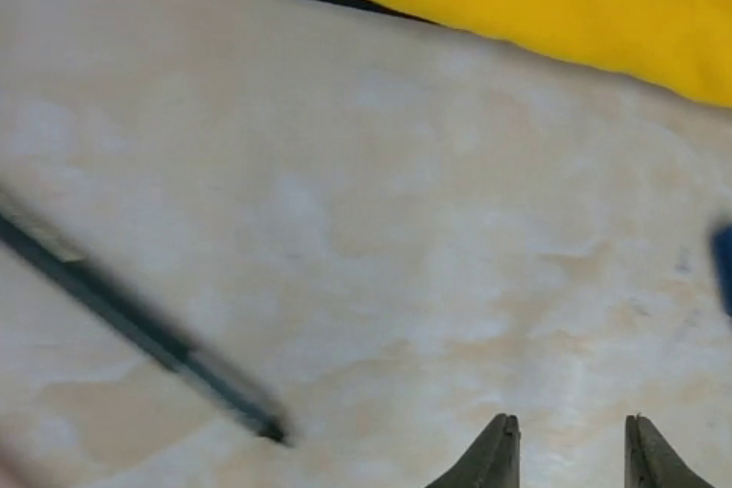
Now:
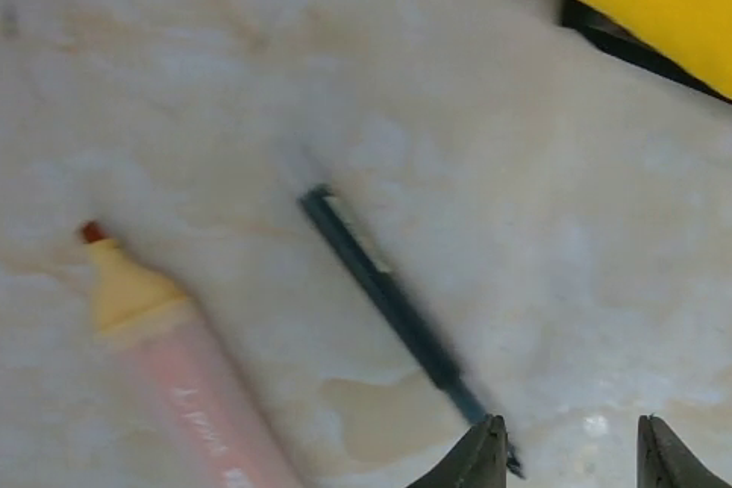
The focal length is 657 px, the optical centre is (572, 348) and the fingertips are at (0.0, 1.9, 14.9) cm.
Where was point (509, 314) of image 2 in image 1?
[240, 283]
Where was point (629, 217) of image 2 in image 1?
[351, 160]
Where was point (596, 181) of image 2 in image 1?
[303, 128]
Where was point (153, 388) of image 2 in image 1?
out of view
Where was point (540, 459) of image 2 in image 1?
[311, 425]
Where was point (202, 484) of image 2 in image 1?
out of view
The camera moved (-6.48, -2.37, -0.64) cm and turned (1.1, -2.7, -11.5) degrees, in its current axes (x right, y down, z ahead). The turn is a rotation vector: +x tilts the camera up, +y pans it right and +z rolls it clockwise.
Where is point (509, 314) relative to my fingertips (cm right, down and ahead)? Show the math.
Same point in image 1: (240, 283)
Lens distortion: small
Without the rotation = (240, 283) rotated by (-1.1, 2.7, 11.5) degrees = (296, 237)
Parallax in x = 296 - 509 = -213 px
Pixels from centre = 296 - 572 = -276 px
Depth = (focal length * move right - pixels from centre * move ahead) / parallax = (657 * (-6.48) - (-276) * (-0.64)) / (-213) = (-4257.36 - 176.64) / (-213) = -4434 / (-213) = 20.8 cm
Right of the camera = (x - centre x) * depth / focal length = (509 - 572) * 20.8 / 657 = -2.0 cm
Down from the camera = (y - centre y) * depth / focal length = (314 - 348) * 20.8 / 657 = -1.1 cm
Offset = (right, down, depth) - fingertips = (-2.0, -1.1, 20.8) - (0.0, 1.9, 14.9) = (-2.0, -3.0, 5.9) cm
Is that point where the fingertips would close? no
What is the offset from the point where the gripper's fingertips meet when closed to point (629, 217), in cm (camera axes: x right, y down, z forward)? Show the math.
Same point in image 1: (351, 160)
Lens distortion: small
Without the rotation = (351, 160) rotated by (-1.1, 2.7, 11.5) degrees = (426, 139)
Parallax in x = 426 - 629 = -203 px
Pixels from centre = 426 - 572 = -146 px
Depth = (focal length * move right - pixels from centre * move ahead) / parallax = (657 * (-6.48) - (-146) * (-0.64)) / (-203) = (-4257.36 - 93.44) / (-203) = -4350.8 / (-203) = 21.4 cm
Right of the camera = (x - centre x) * depth / focal length = (629 - 572) * 21.4 / 657 = 1.9 cm
Down from the camera = (y - centre y) * depth / focal length = (217 - 348) * 21.4 / 657 = -4.3 cm
Offset = (right, down, depth) - fingertips = (1.9, -4.3, 21.4) - (0.0, 1.9, 14.9) = (1.9, -6.2, 6.5) cm
Is that point where the fingertips would close? no
